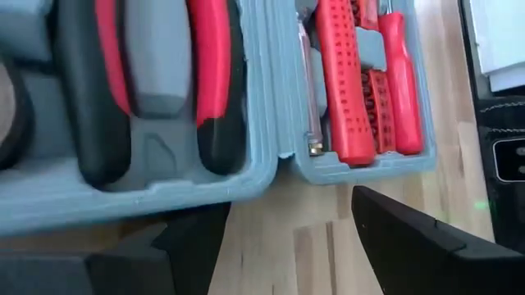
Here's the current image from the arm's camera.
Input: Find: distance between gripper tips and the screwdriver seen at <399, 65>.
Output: roughly 3.9 inches
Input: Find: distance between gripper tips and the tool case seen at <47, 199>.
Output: roughly 3.1 inches
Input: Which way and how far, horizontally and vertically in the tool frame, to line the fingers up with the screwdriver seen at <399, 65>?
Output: right by 2.5 inches, up by 2.0 inches
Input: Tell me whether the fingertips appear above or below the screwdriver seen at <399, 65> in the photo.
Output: below
